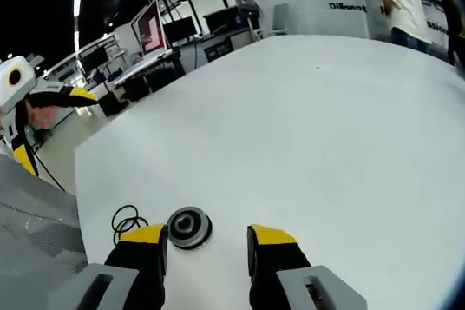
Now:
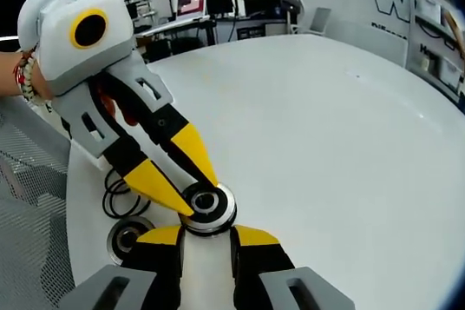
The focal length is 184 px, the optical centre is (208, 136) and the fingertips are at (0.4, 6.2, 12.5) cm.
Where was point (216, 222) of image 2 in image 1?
[194, 238]
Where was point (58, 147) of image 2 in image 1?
[65, 205]
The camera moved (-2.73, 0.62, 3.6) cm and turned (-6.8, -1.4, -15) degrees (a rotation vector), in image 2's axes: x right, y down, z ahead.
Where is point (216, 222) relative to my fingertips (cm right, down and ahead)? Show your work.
Match in image 1: (194, 238)
Lens distortion: too large to triangulate
Depth by eye ≈ 11.1 cm
Right of the camera ≈ 0.5 cm
Down from the camera ≈ 5.7 cm
Offset = (right, down, depth) - fingertips = (0.5, 5.7, 11.1) - (0.4, 6.2, 12.5) = (0.1, -0.5, -1.4) cm
Between the fingers? yes
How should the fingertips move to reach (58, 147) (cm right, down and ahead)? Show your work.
Match in image 1: (65, 205)
Lens distortion: too large to triangulate
Depth by eye ≈ 22.5 cm
Right of the camera ≈ -24.3 cm
Down from the camera ≈ 1.8 cm
Offset = (right, down, depth) - fingertips = (-24.3, 1.8, 22.5) - (0.4, 6.2, 12.5) = (-24.7, -4.4, 10.0) cm
Between the fingers? no
